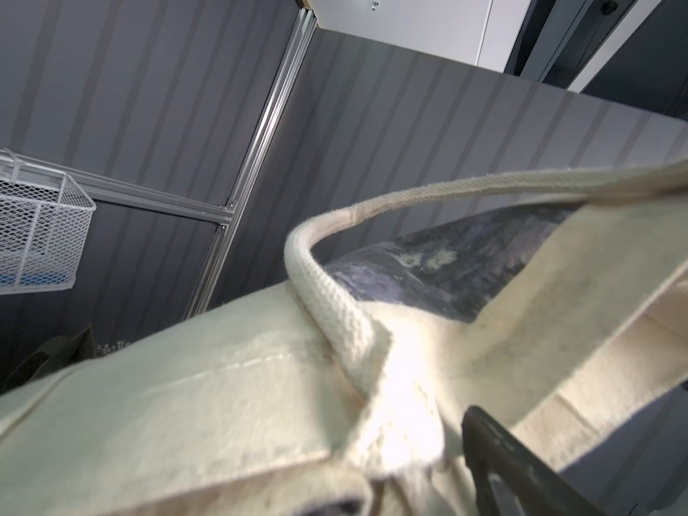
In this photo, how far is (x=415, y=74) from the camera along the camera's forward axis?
2.049 feet

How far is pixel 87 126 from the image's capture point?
1.238 ft

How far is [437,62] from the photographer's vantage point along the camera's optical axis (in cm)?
61.3

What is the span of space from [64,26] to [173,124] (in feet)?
0.604

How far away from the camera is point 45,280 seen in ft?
1.036

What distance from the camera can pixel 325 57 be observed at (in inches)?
26.70

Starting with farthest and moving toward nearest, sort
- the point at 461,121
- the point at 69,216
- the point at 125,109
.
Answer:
the point at 461,121 → the point at 125,109 → the point at 69,216

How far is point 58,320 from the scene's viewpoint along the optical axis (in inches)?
17.95

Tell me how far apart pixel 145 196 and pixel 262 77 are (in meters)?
0.359

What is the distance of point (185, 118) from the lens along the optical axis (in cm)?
50.8

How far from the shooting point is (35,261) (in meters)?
0.305

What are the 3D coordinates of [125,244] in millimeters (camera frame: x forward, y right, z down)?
(508, -414, -23)

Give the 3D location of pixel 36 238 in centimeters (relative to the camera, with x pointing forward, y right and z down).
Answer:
(29.6, -35.0, -2.0)

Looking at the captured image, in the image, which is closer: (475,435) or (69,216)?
(475,435)

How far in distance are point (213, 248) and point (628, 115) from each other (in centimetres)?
86.1

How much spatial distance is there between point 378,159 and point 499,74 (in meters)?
0.261

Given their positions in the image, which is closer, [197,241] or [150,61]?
[150,61]
